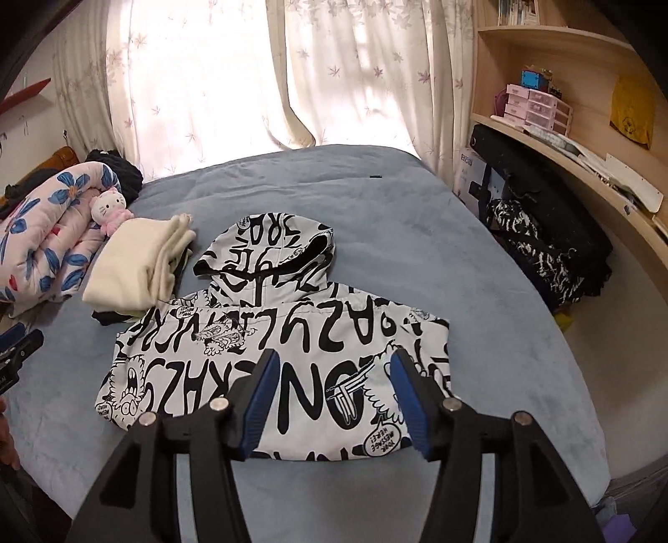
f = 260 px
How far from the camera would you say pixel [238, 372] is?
Estimated at 34 centimeters.
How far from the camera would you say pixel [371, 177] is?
Estimated at 84 centimeters.
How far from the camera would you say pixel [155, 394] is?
Estimated at 33 centimeters.
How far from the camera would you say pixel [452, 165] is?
Estimated at 114 centimeters.
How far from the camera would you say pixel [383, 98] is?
Estimated at 101 centimeters.
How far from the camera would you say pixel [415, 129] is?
Estimated at 102 centimeters.
